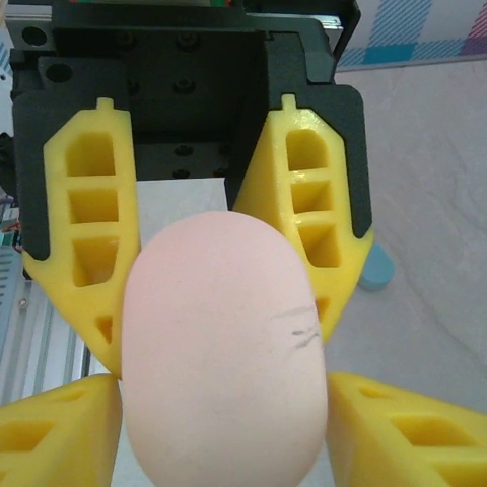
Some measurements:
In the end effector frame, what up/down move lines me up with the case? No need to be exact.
Up: 1 in.

